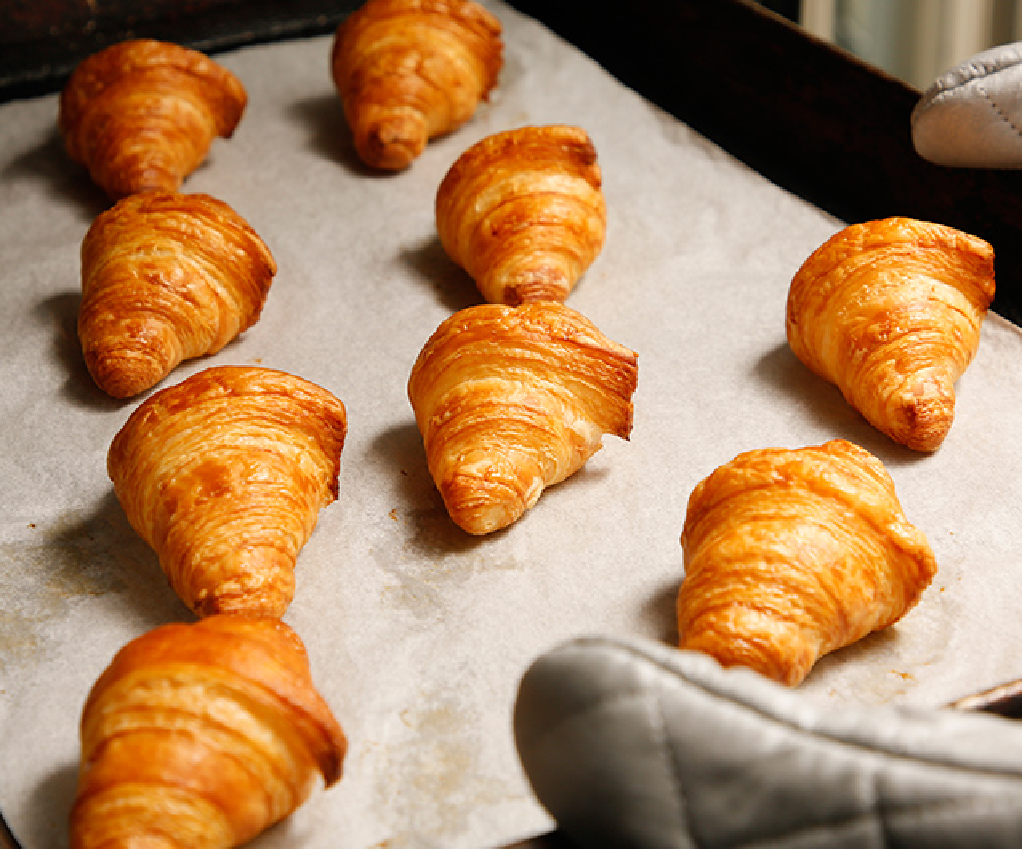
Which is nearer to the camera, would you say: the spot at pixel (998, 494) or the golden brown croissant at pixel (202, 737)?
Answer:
golden brown croissant at pixel (202, 737)
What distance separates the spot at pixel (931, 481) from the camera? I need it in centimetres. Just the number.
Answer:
63
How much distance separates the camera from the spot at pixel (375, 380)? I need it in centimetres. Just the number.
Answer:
71
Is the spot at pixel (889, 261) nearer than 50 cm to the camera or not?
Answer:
no
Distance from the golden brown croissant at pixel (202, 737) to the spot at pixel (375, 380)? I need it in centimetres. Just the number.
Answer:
25
